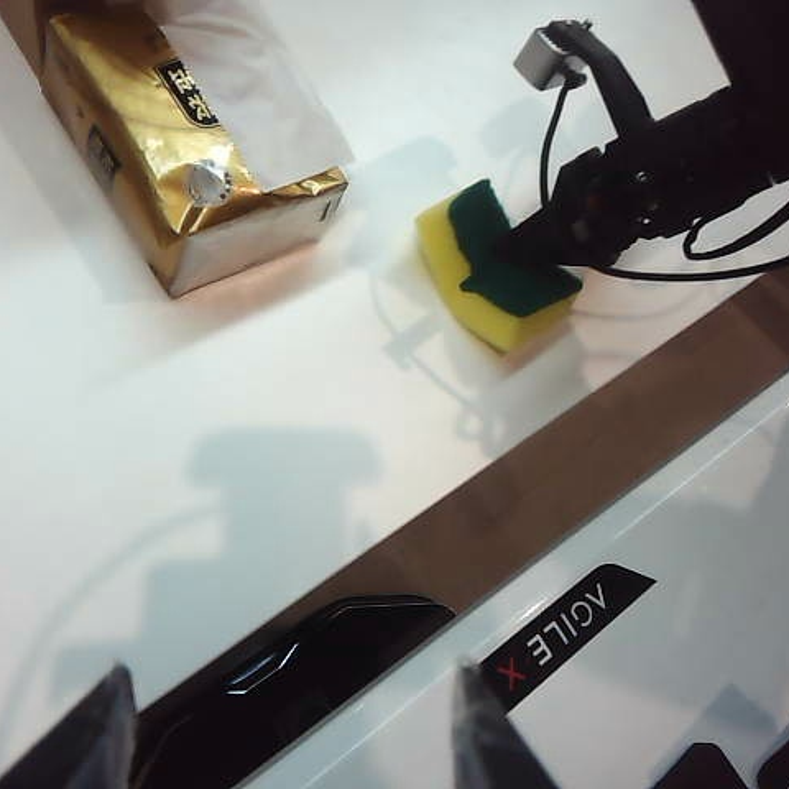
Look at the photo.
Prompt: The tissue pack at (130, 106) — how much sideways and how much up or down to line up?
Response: left 10 centimeters; up 3 centimeters

